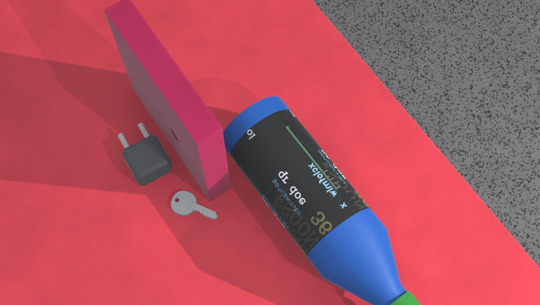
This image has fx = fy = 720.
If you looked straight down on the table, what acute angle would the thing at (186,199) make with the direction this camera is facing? 67°
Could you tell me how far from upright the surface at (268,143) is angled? 77°
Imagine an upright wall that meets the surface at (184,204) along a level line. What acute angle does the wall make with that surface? 90°
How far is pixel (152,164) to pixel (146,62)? 0.108m
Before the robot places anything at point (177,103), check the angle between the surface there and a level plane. 0°
